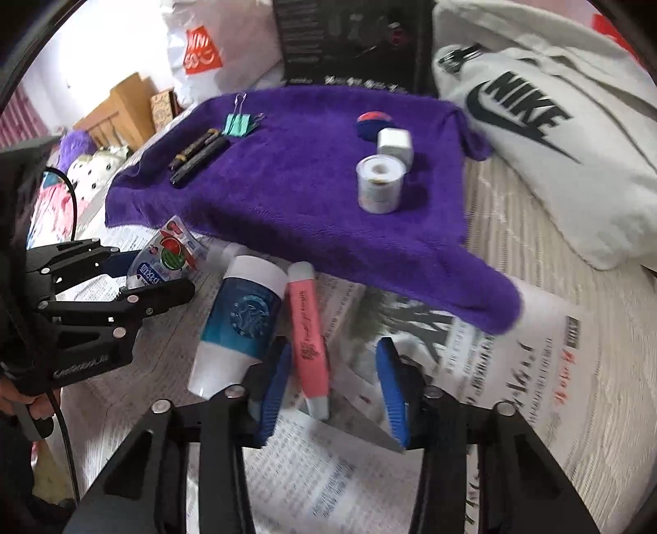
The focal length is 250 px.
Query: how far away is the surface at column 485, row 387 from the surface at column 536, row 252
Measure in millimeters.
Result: 118 millimeters
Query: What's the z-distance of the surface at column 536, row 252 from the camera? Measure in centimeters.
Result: 15.2 centimeters
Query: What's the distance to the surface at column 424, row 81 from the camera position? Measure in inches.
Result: 10.0 inches
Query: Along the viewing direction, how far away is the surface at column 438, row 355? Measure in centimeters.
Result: 12.5 centimeters
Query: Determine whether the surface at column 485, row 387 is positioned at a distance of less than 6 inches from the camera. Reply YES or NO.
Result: YES
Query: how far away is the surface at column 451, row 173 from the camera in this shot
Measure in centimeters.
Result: 14.5 centimeters
